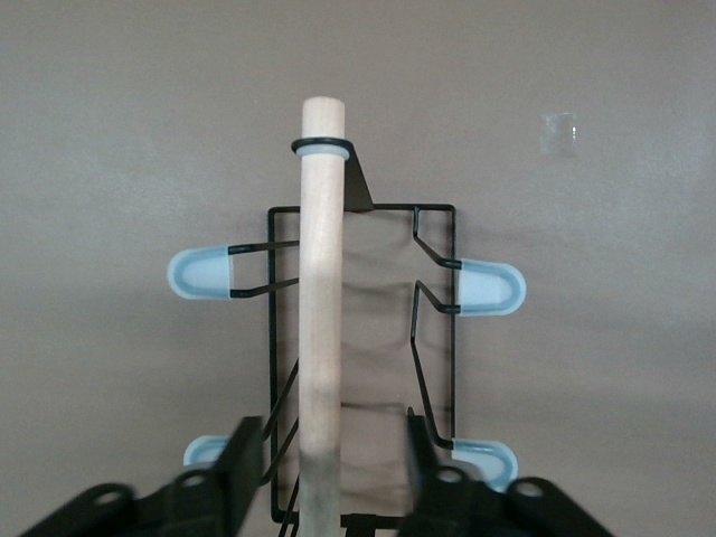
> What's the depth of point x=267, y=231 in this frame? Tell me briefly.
The depth of point x=267, y=231 is 31.4 centimeters.
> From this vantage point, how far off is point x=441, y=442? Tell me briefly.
The distance between the lens and point x=441, y=442 is 29.6 centimeters.
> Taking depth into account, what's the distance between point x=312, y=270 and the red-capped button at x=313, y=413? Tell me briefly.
This photo doesn't show any red-capped button.
